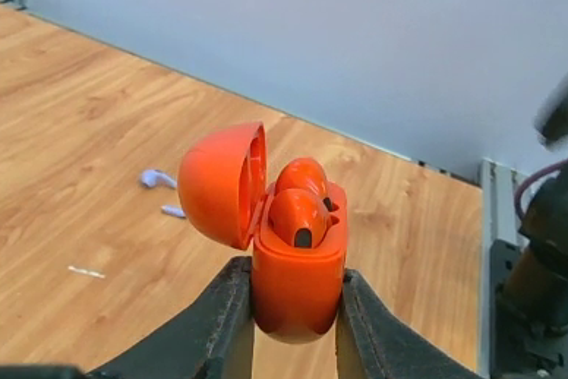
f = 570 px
Input: How much jaw opening does the orange earbud seen at (299, 220) require?
Output: 0.013 m.
Input: So how far away from us is the orange charging case seen at (224, 192) in this picture?
Output: 0.115 m.
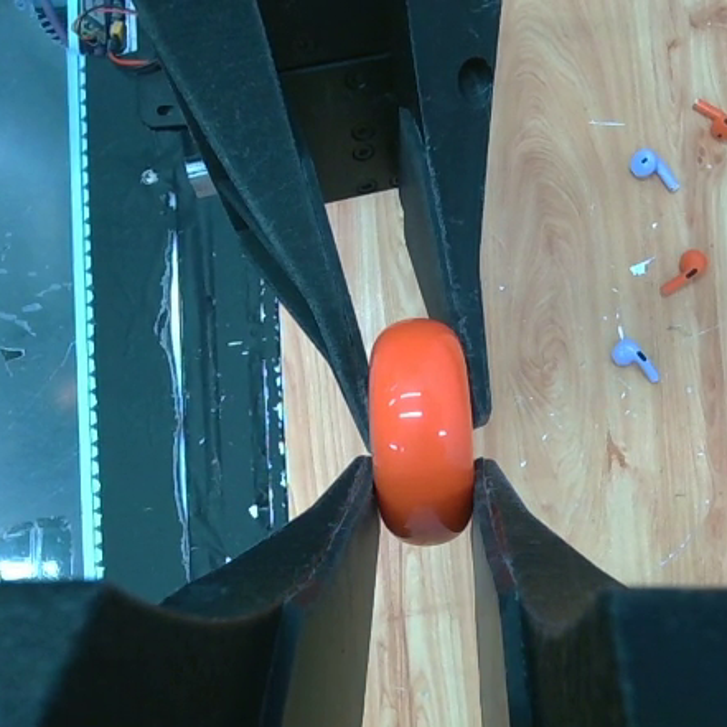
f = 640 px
Input: How much jaw opening does the orange disc seen at (417, 378) require?
Output: 0.020 m.
Input: So how far away from us is the orange earbud seen at (693, 262) in this picture?
Output: 0.388 m.
